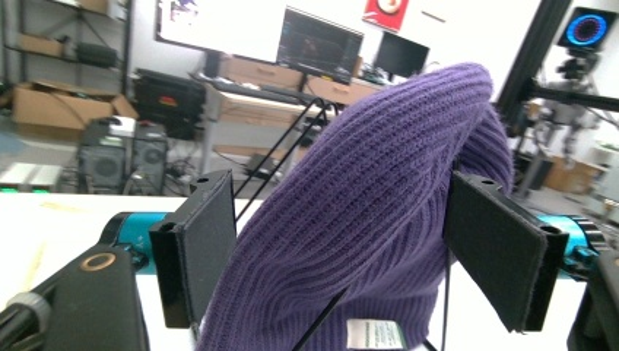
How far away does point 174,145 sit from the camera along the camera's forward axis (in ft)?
8.356

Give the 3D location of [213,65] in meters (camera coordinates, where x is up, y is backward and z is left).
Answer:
(0.592, -1.699, 0.515)

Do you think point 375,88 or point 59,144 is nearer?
point 59,144

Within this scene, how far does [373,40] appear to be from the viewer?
318.2 cm

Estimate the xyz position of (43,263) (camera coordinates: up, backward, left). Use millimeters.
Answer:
(-74, -264, 224)

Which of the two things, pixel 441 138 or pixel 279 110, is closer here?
pixel 441 138

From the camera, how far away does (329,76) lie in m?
1.988

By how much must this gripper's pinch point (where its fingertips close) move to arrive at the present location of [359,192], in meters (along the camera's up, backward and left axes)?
(0.000, -0.018, -0.011)

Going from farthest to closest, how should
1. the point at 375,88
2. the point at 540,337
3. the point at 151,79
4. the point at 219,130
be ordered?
the point at 375,88, the point at 151,79, the point at 219,130, the point at 540,337

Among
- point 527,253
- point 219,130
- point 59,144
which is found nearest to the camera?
point 527,253

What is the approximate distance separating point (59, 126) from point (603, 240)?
2586 millimetres

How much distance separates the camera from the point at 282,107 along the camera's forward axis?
150.2 cm

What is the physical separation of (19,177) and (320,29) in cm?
161.9

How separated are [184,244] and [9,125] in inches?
112.16

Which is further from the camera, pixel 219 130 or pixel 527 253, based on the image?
pixel 219 130

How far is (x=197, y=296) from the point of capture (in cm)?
7.5

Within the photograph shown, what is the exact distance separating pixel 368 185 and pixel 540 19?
155.0 cm

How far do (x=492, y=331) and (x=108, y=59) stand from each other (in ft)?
9.452

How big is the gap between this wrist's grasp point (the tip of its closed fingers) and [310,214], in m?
0.027

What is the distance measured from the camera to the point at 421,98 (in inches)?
5.30

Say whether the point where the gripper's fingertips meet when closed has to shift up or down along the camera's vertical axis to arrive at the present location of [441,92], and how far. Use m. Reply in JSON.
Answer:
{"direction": "up", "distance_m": 0.043}

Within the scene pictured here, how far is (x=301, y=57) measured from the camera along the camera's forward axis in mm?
1894

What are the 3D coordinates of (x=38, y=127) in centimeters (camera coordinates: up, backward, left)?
(30.1, -199.8, 172.3)

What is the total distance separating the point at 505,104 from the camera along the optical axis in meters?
1.364

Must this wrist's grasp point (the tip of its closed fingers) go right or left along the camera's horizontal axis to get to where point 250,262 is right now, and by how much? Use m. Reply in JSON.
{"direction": "left", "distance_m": 0.037}

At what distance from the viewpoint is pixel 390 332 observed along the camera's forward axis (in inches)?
9.84

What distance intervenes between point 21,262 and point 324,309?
0.284m
